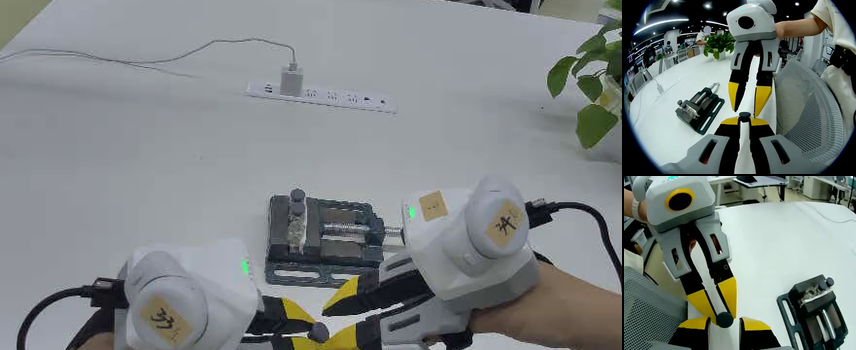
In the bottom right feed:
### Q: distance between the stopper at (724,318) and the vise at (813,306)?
0.155 m

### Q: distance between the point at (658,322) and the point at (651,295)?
0.054 m

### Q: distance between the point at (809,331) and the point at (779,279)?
0.139 m

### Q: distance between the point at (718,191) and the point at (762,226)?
1.754 m

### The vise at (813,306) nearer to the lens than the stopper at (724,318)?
no

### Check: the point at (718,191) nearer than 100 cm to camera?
no

